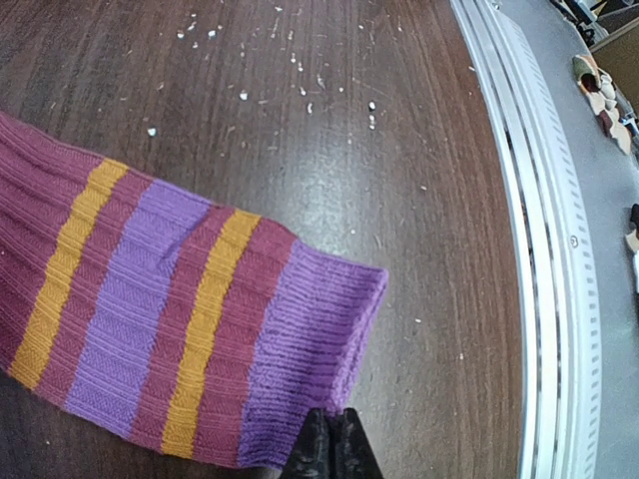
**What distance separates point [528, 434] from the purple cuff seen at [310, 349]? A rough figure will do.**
The vector from point [528, 434] to the purple cuff seen at [310, 349] has a length of 16 cm.

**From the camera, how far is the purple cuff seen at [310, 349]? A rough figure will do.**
From where the picture was taken, the purple cuff seen at [310, 349] is about 11 cm away.

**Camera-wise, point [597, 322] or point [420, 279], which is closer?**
Between point [597, 322] and point [420, 279], the one that comes first in depth is point [420, 279].

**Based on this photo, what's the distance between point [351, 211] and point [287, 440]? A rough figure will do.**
In the real scene, point [351, 211] and point [287, 440] are separated by 9 cm, point to point.

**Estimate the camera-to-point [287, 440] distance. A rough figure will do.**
Measured from the camera, point [287, 440] is 9 cm away.

